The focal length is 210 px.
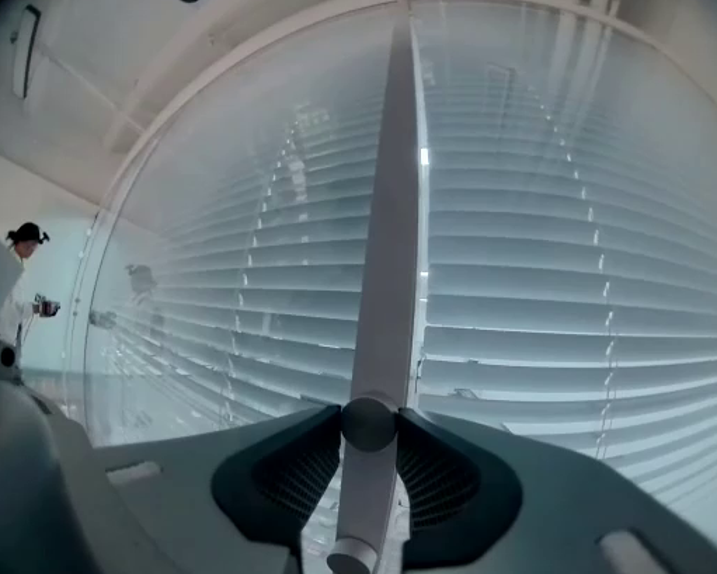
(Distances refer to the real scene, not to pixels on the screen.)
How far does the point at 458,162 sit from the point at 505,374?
6.86 inches

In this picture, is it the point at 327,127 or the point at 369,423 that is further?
the point at 327,127

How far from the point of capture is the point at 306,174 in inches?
9.23

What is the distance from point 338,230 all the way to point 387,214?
8.0cm

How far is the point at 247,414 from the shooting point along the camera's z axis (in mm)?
179

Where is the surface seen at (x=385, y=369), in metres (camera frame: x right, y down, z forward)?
(0.013, 0.042, 0.103)

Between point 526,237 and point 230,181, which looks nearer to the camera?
point 526,237

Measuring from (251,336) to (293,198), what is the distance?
154 mm

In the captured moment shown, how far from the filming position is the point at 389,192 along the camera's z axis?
0.12 meters

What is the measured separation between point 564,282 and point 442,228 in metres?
0.10

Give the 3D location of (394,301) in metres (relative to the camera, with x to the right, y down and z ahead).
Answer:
(0.019, 0.007, 0.109)

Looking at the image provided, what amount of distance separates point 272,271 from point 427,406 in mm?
184

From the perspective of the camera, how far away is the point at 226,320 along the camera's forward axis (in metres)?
0.22

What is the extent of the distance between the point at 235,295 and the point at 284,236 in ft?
0.28

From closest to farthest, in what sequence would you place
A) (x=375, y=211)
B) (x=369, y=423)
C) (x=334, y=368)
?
1. (x=369, y=423)
2. (x=375, y=211)
3. (x=334, y=368)

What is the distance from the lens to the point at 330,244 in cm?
19.1

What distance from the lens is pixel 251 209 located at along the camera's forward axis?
0.26m

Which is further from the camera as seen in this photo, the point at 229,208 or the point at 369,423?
the point at 229,208

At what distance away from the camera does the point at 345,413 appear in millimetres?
94

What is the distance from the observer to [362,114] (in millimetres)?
235

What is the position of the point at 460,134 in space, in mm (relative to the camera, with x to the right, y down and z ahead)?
(96, -151, 173)

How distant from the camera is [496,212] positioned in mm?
144

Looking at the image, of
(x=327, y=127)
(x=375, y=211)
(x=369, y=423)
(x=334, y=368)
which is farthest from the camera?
(x=327, y=127)
